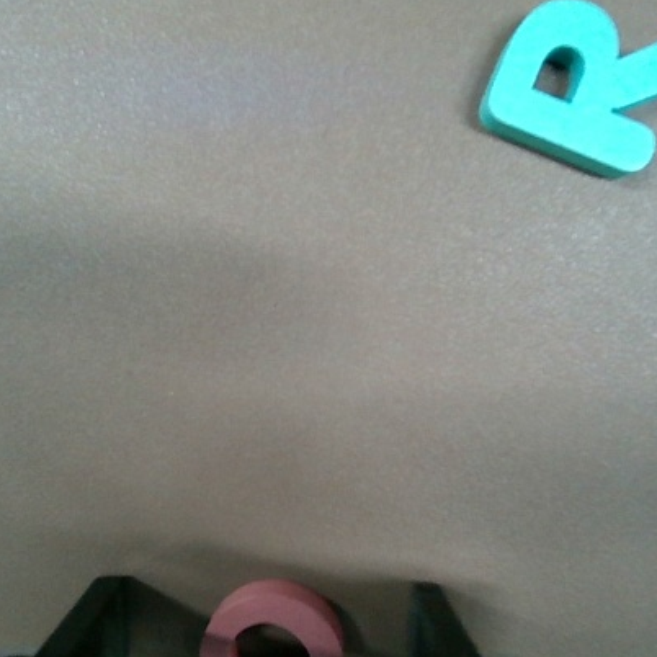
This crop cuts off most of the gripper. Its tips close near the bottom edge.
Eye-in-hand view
**How far off is the small blue letter from whoever took this picture? Use inches.**
5 inches.

**For a straight-on approach to the small blue letter, what lateral and vertical repositioning does the gripper need first? Use inches.**
Move the gripper 2 inches to the right and 5 inches up.

